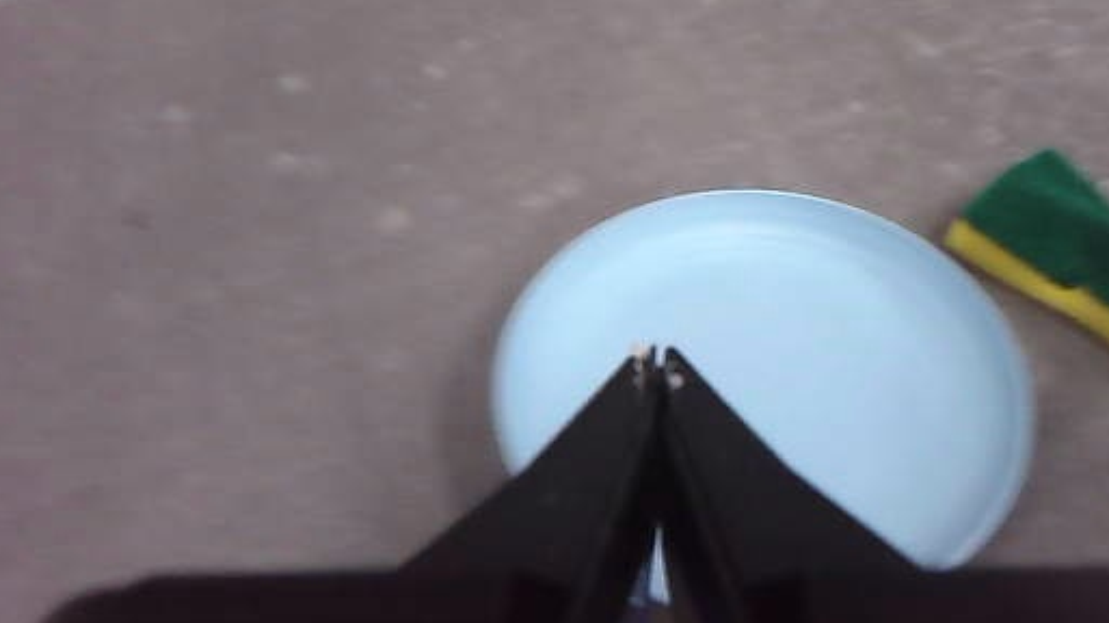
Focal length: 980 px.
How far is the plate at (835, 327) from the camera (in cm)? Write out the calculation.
True size ≈ 20.7 cm
Edges: (517, 299), (1032, 419)
Apparent size = √((1032 − 517)² + (419 − 299)²) = 529 px
Distance = focal length × true size / apparent size = 980 × 20.7 / 529 = 38.3 cm
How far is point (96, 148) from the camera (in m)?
0.54
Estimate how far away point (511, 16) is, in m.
0.64
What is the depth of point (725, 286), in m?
0.44
